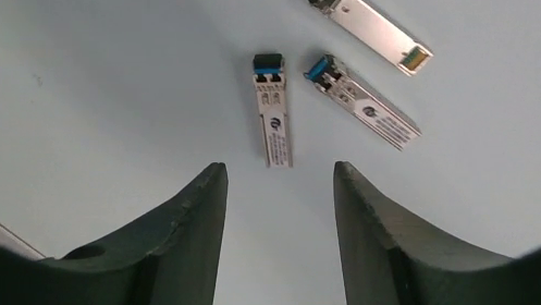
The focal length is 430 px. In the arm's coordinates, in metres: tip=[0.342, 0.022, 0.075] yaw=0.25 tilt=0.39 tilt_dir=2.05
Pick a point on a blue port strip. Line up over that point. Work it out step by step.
Blue port strip: at (316, 70)
Going straight down, the gripper lands at: (290, 109)
Gap right in the image ≈ 0.011 m
Gap up in the image ≈ 0.021 m
Image right, in the arm's axes = (cos(yaw), sin(yaw)) = (cos(0.25), sin(0.25)) = (0.969, 0.247)
Image up, in the arm's axes = (-sin(yaw), cos(yaw)) = (-0.247, 0.969)
Move = gap right × image right + gap up × image up = 0.011 × (0.969, 0.247) + 0.021 × (-0.247, 0.969) = (0.005, 0.023) m
Target = tip + move = (0.342, 0.022) + (0.005, 0.023) = (0.347, 0.045) m
Length of the move = √(0.005² + 0.023²) = 0.024 m
Lined up to begin with (within 0.02 m)? 0.024 ≥ 0.02, so no
